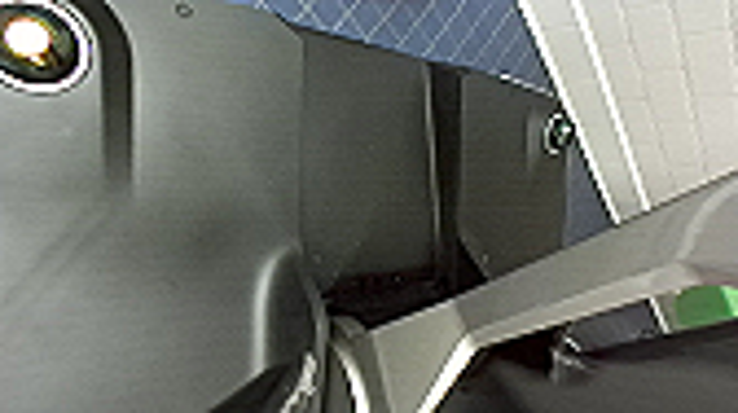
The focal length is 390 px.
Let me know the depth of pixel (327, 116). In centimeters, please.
38.7 centimeters

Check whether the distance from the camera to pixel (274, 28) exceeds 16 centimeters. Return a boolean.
true

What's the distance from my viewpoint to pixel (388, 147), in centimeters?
42.8 centimeters

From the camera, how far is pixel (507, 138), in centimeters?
48.7 centimeters

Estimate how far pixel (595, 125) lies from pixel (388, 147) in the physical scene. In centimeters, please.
92.4 centimeters

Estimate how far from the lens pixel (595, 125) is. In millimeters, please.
1092 millimeters

